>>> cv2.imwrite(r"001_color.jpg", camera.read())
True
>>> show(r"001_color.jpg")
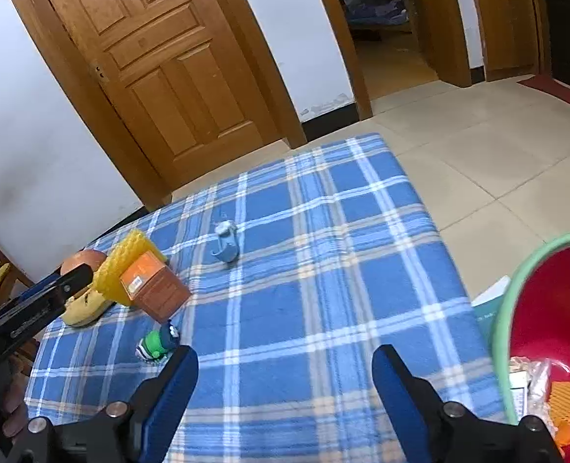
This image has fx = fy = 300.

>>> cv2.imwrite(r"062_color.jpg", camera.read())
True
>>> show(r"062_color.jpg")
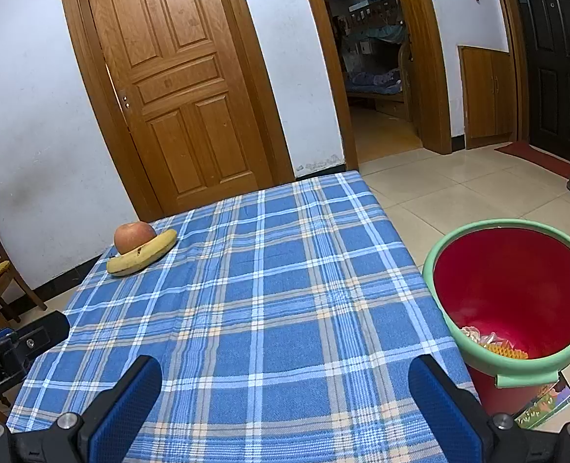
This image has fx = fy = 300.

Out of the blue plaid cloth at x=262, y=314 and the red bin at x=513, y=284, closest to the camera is the blue plaid cloth.
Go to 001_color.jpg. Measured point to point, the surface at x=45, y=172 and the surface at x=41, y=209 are 0.25 meters apart.
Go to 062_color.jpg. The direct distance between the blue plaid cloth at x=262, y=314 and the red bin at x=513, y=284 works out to 0.41 meters.
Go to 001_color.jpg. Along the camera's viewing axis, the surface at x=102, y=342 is 0.28 meters out.
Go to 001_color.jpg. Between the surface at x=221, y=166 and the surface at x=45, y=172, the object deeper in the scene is the surface at x=221, y=166.
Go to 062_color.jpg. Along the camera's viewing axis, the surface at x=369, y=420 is 0.18 meters out.
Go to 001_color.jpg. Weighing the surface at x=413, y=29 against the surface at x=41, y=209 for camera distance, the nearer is the surface at x=41, y=209.
